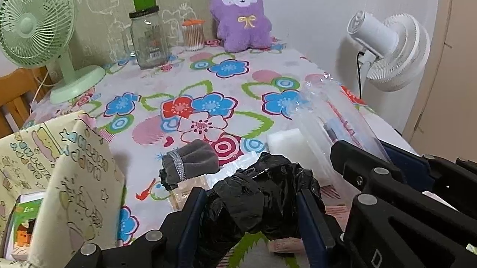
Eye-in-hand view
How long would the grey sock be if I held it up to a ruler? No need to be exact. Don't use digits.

Six centimetres.

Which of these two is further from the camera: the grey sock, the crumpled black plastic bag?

The grey sock.

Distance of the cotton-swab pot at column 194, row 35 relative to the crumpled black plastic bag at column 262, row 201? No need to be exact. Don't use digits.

Fifty-four centimetres.

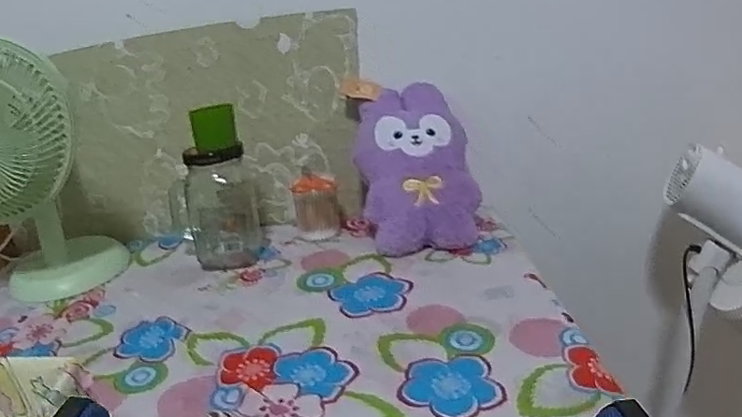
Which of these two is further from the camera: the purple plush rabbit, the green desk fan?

The purple plush rabbit.

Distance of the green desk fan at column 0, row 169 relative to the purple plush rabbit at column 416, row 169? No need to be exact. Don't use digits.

Forty-seven centimetres.

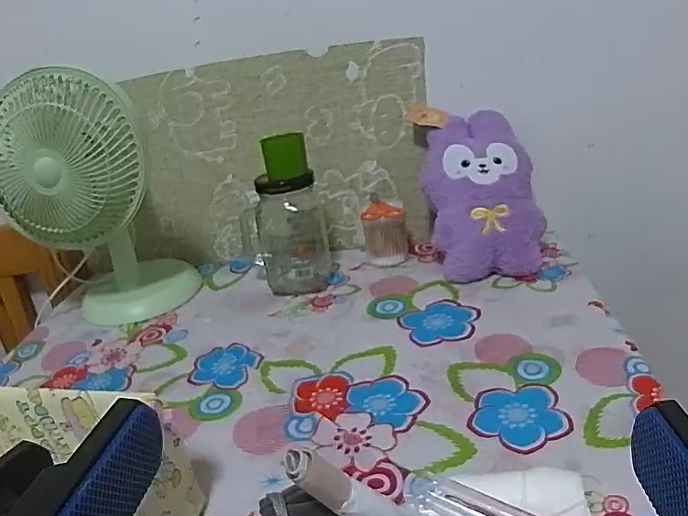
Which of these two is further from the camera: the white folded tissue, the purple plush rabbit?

The purple plush rabbit.

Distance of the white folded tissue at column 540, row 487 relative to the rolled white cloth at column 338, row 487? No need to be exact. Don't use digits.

Twelve centimetres.

